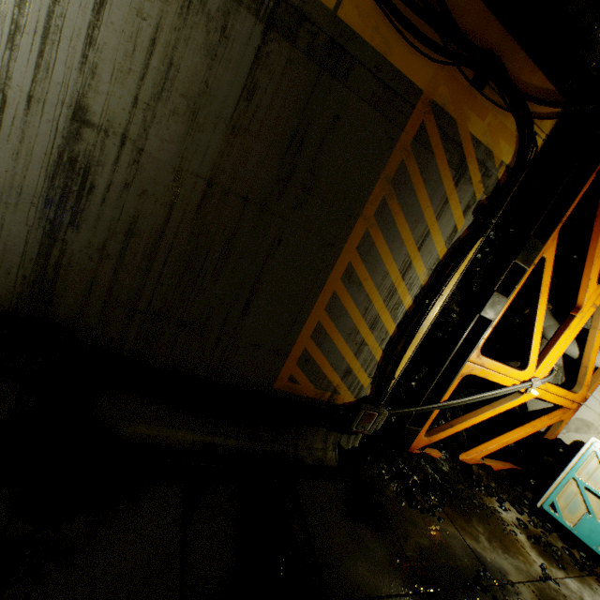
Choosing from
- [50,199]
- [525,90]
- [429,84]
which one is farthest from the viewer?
[525,90]

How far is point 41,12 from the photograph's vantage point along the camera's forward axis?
2.51 meters

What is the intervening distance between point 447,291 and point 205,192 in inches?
155

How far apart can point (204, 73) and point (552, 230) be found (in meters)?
5.68

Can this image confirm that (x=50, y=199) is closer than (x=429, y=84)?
Yes

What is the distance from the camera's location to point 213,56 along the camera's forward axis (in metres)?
2.94

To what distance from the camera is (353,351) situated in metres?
4.78

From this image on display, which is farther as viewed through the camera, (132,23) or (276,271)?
(276,271)

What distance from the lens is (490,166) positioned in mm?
4270

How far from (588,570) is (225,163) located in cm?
928

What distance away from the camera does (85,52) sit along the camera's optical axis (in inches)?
105

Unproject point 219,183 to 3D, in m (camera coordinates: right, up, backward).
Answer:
(-0.90, 1.31, -3.36)

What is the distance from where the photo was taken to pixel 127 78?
2814mm

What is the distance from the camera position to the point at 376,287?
4.46m

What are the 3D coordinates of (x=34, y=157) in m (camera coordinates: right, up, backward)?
(-2.51, 1.34, -2.83)

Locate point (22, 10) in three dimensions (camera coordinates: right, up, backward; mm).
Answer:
(-2295, 2388, -2477)

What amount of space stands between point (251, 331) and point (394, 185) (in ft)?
8.97

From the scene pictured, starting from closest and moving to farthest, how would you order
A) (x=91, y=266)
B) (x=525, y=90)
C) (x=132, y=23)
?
(x=132, y=23) < (x=91, y=266) < (x=525, y=90)

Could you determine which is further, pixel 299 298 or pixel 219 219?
pixel 299 298

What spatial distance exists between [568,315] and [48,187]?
29.1ft

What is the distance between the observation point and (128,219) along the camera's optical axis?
10.6 feet

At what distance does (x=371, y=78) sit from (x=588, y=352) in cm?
772

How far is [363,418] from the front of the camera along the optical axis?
519 cm
